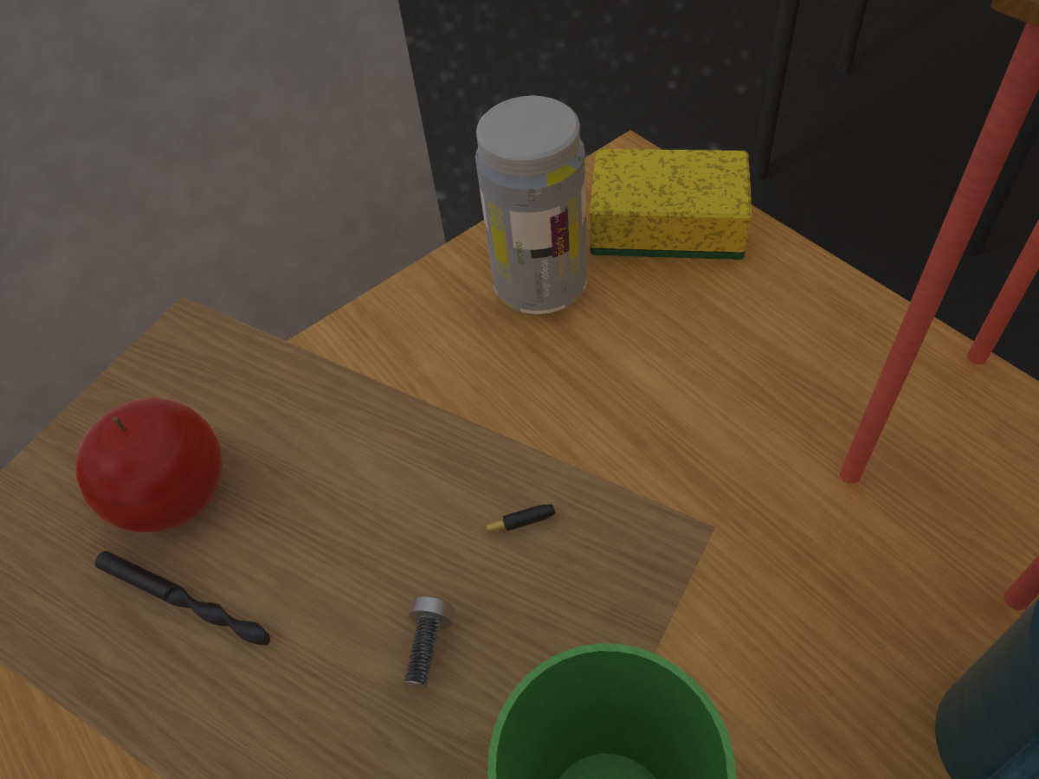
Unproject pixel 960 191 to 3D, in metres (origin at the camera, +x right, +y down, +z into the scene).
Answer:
(0.166, -0.074, 0.325)

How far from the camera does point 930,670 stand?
42.1cm

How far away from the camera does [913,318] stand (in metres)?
0.38

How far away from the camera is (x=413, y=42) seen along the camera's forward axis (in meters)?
1.93

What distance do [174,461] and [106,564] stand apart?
0.254ft

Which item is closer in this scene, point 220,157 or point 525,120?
point 525,120

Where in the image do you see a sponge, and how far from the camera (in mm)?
[670,203], 577 mm

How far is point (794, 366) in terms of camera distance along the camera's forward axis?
53.8 centimetres

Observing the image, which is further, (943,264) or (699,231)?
(699,231)

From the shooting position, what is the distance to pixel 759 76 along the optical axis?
175.5cm

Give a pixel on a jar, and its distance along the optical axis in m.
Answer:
(533, 202), 0.497 m

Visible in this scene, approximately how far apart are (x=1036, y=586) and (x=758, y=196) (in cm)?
122.1

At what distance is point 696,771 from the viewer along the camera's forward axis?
0.34 meters

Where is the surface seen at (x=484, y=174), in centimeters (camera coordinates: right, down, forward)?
(-2.0, -12.4, 49.9)

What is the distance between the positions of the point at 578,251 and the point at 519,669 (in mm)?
257

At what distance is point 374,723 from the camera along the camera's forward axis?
42.6 cm

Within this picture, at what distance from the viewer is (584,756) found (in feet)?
1.32

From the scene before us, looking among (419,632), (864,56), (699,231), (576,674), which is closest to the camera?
(576,674)

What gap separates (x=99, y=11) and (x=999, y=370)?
0.73 m
